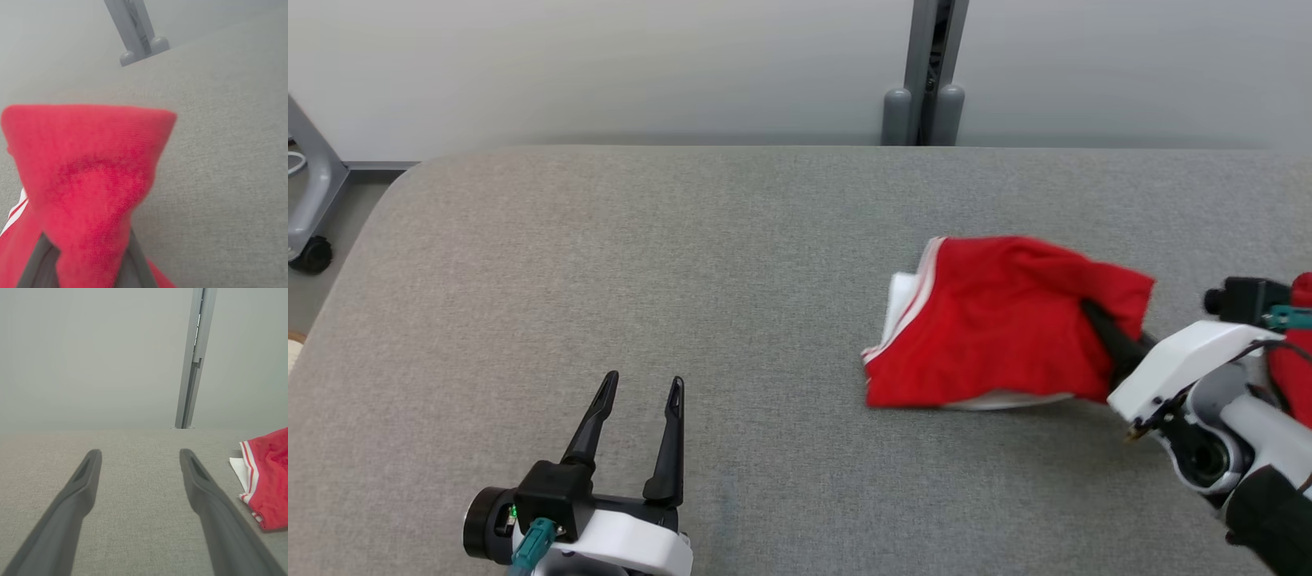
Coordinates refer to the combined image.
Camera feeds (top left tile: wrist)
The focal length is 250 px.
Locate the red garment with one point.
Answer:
(84, 171)

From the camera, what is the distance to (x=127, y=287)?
5.9 centimetres

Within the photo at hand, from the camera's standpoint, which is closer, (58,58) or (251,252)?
(251,252)

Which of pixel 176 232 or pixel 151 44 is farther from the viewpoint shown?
pixel 151 44

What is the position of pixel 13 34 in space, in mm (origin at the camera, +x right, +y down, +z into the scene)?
(-308, -265, 568)

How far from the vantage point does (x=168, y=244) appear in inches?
6.31

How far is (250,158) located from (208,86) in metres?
0.090

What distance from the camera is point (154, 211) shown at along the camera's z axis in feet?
0.584

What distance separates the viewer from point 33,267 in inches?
2.29

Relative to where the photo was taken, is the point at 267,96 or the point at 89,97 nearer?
the point at 267,96

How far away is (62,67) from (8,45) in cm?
14.4

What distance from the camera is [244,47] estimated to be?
0.271 meters

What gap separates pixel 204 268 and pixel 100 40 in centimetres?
56.2

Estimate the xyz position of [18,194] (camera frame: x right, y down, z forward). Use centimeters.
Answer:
(-13.2, 5.3, 23.8)

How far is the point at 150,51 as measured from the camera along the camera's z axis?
0.629 meters

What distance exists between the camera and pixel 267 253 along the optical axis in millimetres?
143

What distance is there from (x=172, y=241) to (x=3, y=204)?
18.2 centimetres

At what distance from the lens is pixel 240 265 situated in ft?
0.467
